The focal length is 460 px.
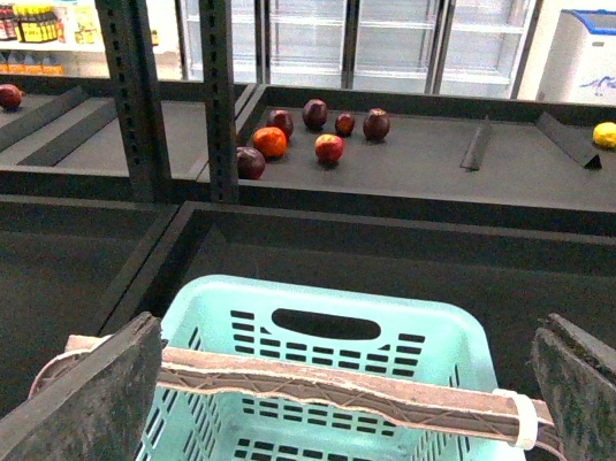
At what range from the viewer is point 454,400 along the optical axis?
0.229m

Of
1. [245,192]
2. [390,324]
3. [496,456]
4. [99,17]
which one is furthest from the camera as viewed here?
[245,192]

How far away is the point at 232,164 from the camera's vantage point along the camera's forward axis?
0.835 metres

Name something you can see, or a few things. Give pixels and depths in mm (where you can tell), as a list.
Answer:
- grey-brown handle (340, 387)
- shelf (0, 24)
- basket (316, 307): 468 mm

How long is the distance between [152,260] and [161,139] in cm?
25.9

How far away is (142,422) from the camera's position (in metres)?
0.092

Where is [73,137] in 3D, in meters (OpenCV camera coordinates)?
(-0.680, -0.270, 1.317)

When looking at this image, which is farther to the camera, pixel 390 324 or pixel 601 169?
pixel 601 169

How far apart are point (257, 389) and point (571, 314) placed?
666 millimetres

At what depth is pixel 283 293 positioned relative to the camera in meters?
0.474

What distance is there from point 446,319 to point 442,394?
0.225 m

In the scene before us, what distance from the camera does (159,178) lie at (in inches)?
34.70

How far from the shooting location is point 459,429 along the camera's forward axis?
9.06 inches

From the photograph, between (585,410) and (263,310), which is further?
(263,310)

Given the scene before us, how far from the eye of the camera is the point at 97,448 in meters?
0.075

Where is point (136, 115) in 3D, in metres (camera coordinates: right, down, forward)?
(-0.293, -0.197, 0.781)

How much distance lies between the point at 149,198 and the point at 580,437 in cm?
87.1

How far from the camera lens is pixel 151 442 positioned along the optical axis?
382 millimetres
